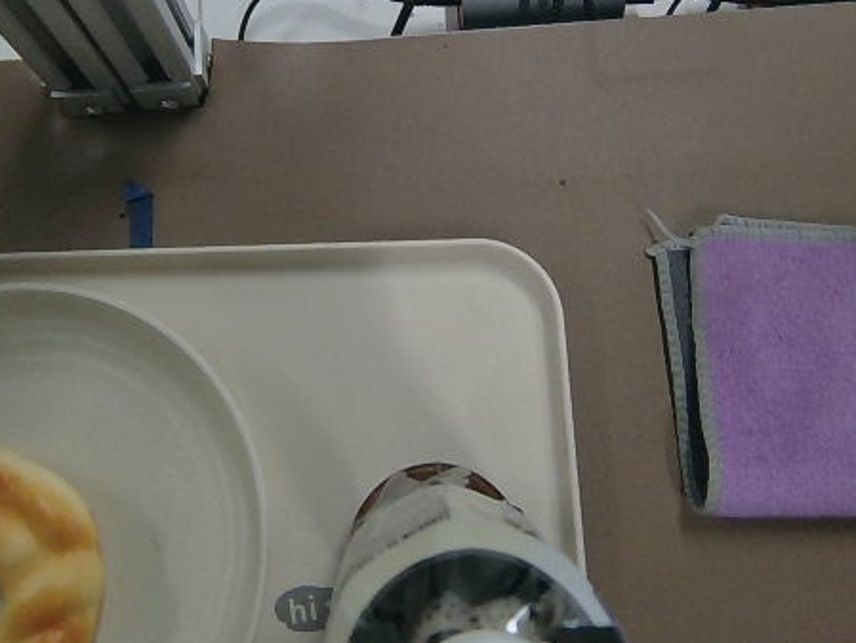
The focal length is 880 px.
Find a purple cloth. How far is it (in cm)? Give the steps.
Location: (855, 363)
Opposite edges: (849, 229), (849, 516)
Size in pixels = 516 - 229 = 287 px
Actual size ≈ 11.5 cm
Distance = focal length · actual size / size in pixels = 880 · 11.5 / 287 = 35.3 cm
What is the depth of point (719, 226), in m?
0.372
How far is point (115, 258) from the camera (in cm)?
36.9
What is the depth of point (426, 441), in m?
0.354
